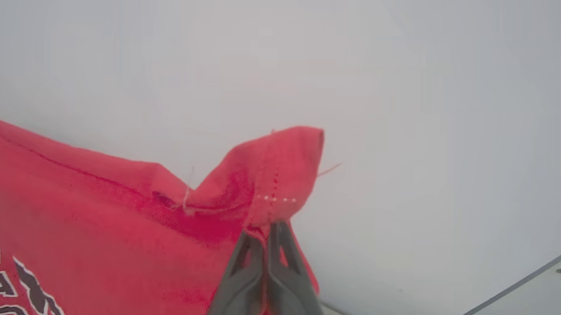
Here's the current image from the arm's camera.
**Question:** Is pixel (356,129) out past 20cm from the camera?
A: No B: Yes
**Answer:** B

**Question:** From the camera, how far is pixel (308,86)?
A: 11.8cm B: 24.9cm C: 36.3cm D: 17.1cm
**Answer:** C

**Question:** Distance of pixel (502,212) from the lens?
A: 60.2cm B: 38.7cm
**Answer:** B

